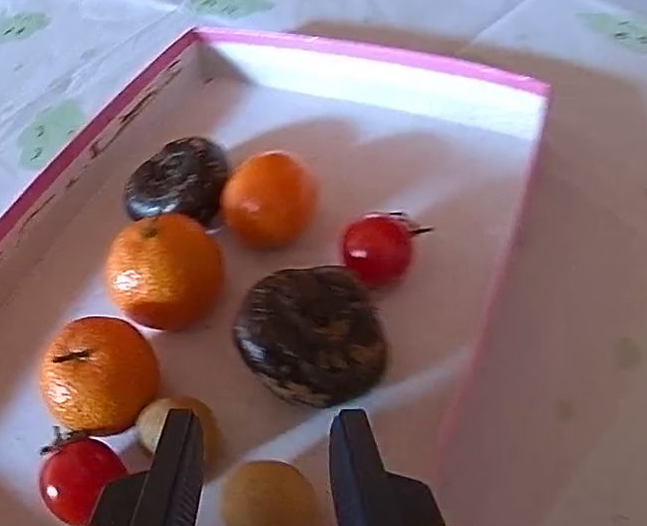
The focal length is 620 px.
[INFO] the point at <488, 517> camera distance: 16.9cm
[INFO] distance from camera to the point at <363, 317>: 18.6cm
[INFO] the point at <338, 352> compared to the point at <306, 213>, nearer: the point at <338, 352>
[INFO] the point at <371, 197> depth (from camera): 24.9cm
